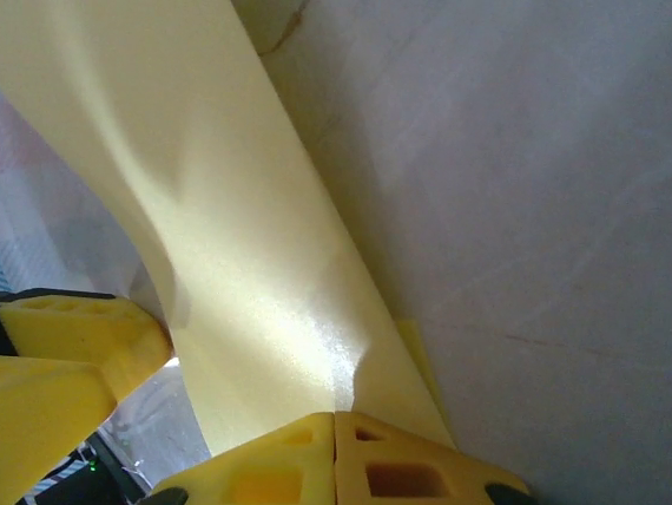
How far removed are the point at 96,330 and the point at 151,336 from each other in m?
0.020

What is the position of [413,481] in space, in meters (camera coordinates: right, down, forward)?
(0.012, 0.035, 0.070)

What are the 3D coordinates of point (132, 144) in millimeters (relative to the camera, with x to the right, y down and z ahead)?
(-49, -26, 111)

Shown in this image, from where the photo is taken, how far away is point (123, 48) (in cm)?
9.6

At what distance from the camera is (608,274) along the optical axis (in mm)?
45

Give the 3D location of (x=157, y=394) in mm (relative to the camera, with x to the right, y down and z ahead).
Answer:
(-81, 64, 205)

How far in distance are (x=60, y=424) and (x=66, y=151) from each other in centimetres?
8.6

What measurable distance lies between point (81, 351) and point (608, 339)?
0.162 m

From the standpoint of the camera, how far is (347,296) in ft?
0.244

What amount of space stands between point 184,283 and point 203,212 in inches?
1.19

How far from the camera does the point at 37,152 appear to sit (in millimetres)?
201

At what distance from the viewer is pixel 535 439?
58 millimetres

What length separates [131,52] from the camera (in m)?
0.095

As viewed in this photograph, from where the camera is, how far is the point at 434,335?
0.213ft

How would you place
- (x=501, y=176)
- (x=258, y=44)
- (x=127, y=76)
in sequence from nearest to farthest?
(x=501, y=176), (x=258, y=44), (x=127, y=76)

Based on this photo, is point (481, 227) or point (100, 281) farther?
point (100, 281)

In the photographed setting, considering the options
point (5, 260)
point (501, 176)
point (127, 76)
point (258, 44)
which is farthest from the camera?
point (5, 260)

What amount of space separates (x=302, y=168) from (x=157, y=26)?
42 mm

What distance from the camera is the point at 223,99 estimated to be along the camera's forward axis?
0.258 ft

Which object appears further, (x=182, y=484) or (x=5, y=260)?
(x=5, y=260)

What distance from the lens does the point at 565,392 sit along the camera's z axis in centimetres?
5.3

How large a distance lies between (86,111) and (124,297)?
8.1 cm

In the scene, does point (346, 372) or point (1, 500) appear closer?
point (346, 372)
